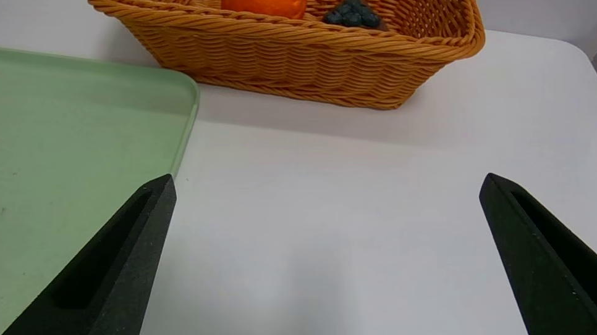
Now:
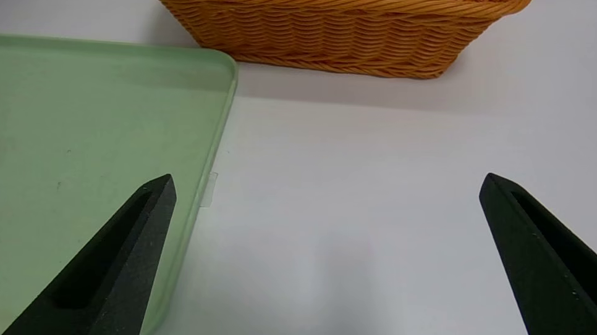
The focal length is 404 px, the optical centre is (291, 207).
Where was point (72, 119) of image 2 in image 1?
[20, 139]
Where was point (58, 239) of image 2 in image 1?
[0, 272]
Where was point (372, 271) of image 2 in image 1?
[332, 306]
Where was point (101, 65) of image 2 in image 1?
[53, 81]
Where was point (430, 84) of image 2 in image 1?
[389, 115]
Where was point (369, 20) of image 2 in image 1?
[333, 54]
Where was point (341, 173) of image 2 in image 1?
[302, 204]
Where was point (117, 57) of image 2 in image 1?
[72, 73]
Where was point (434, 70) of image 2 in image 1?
[394, 102]
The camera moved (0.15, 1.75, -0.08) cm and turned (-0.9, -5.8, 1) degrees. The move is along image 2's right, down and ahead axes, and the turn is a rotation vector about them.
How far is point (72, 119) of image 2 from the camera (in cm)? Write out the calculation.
In image 1: (20, 139)
Lens distortion: small
Corrected for the turn = (20, 139) rotated by (0.9, 5.8, -1) degrees = (74, 141)
Parallax in y = 141 - 119 = 22 px
Pixels from centre = 141 - 207 = -66 px
Depth = (focal length · move down - pixels from centre · move ahead) / parallax = (404 · 1.75 - (-66) · (-0.08)) / 22 = (707 - 5.28) / 22 = 701.72 / 22 = 31.9 cm
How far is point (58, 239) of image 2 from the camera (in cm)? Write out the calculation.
In image 1: (0, 272)
Lens distortion: small
Corrected for the turn = (0, 272) rotated by (0.9, 5.8, -1) degrees = (60, 266)
Parallax in y = 266 - 239 = 27 px
Pixels from centre = 266 - 207 = 59 px
Depth = (focal length · move down - pixels from centre · move ahead) / parallax = (404 · 1.75 - 59 · (-0.08)) / 27 = (707 - (-4.72)) / 27 = 711.72 / 27 = 26.4 cm
